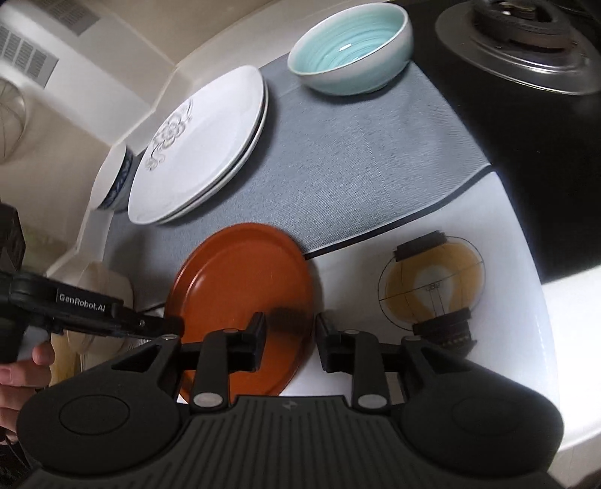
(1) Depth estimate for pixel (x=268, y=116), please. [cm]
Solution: 27.4 centimetres
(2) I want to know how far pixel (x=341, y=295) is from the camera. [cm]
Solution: 16.8 centimetres
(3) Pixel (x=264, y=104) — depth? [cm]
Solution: 24.0 centimetres
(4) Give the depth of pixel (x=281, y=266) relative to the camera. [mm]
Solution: 180 millimetres
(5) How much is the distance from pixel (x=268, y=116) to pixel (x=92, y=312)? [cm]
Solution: 24.7 centimetres
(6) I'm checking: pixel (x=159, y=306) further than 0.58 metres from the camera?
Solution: No
